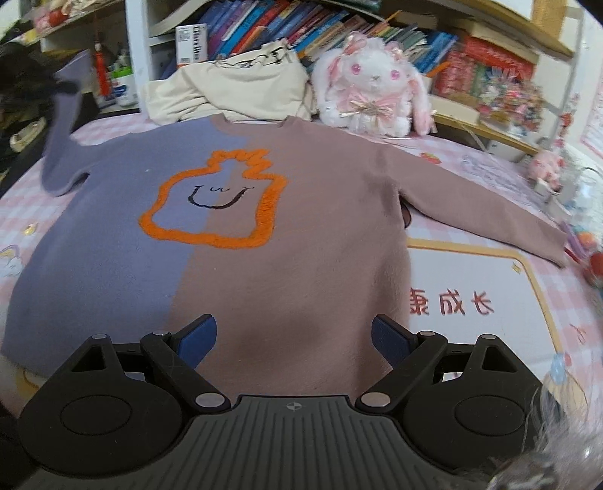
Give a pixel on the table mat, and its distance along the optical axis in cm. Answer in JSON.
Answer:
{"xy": [485, 297], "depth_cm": 22.3}

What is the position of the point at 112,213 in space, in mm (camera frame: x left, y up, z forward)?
(199, 42, 265)

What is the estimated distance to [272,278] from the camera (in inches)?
8.69

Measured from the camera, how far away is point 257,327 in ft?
0.63

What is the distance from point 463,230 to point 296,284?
21.6 cm

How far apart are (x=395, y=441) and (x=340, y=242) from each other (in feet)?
0.70

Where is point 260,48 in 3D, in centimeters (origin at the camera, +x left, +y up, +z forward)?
(6.7, 42.2, 47.0)

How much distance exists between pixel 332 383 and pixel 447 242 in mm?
199

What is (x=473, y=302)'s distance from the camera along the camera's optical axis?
8.63 inches

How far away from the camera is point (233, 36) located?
0.46 m

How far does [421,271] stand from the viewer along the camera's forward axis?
0.796ft

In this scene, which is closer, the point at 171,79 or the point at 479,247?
the point at 479,247

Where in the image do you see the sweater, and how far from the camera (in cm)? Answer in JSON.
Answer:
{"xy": [264, 241], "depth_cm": 24.6}

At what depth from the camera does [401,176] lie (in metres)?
0.33

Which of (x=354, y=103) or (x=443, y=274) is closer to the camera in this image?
(x=443, y=274)

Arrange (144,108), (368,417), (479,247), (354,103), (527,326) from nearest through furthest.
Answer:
(368,417) < (527,326) < (479,247) < (354,103) < (144,108)

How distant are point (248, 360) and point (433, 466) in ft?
0.51

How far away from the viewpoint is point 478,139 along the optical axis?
0.46 metres

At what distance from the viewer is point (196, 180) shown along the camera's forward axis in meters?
0.30
